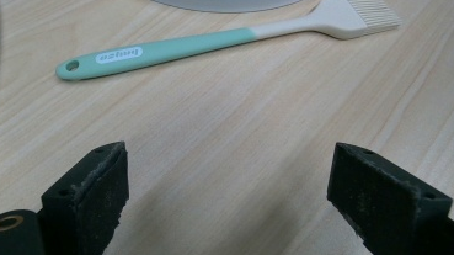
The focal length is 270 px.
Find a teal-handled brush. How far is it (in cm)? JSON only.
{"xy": [351, 15], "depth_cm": 15.9}
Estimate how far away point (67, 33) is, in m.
0.155
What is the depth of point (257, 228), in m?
0.113
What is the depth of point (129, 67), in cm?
14.0
